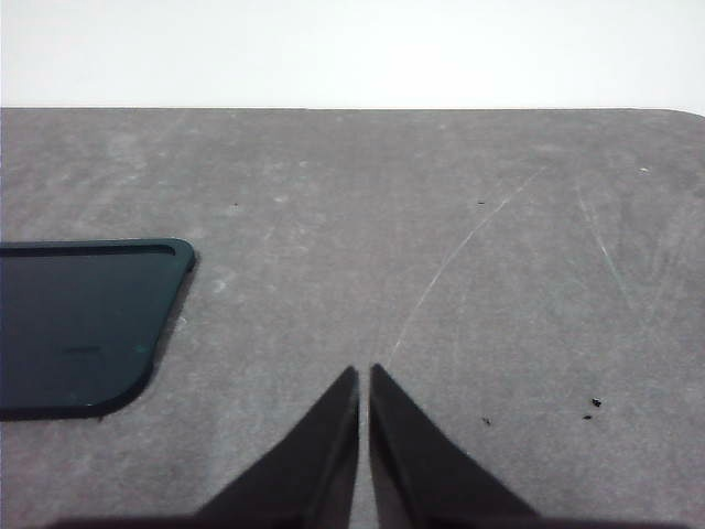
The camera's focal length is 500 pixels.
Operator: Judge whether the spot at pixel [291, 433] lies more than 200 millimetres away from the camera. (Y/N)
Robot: N.
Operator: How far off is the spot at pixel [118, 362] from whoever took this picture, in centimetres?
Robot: 28.0 centimetres.
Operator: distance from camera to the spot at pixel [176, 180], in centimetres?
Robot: 48.7 centimetres.
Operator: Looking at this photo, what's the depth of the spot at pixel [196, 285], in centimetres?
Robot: 34.6 centimetres.
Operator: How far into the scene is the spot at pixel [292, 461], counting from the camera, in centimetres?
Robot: 8.0 centimetres.
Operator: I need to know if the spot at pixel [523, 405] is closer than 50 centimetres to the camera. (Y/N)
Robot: Y.
